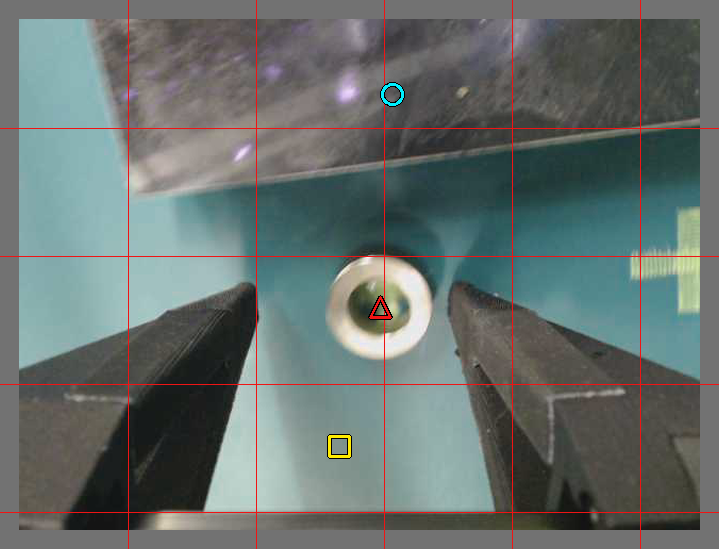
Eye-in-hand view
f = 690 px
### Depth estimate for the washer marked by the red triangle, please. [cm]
16.7

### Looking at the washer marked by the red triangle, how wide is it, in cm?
2.5

